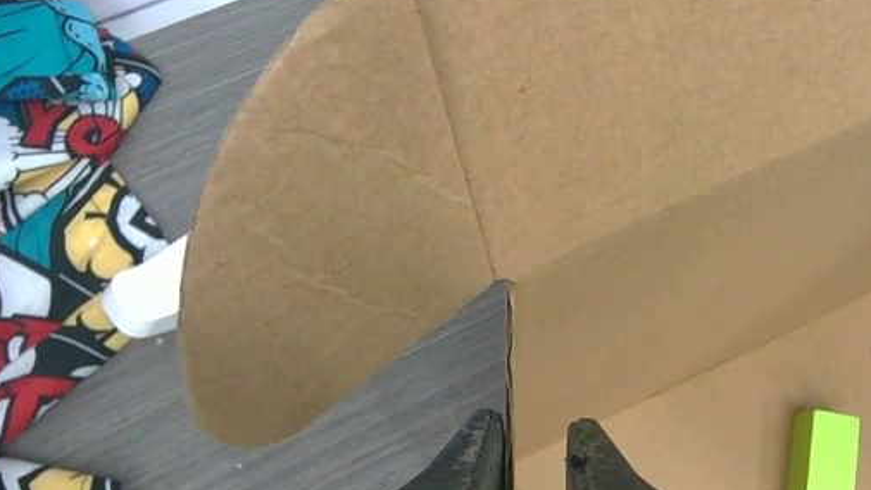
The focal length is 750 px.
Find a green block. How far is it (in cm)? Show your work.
Position in the image: (823, 463)
Opposite edges: (789, 461), (856, 467)
Span in pixels = √((856 − 789)² + (467 − 461)²) = 67 px
Physical span ≈ 3.1 cm
Depth = focal length × physical span / span in pixels = 750 × 3.1 / 67 = 34.7 cm
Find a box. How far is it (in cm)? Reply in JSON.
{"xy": [780, 145], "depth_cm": 13.9}
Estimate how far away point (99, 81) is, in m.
0.359
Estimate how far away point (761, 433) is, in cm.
37.9
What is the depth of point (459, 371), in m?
0.371
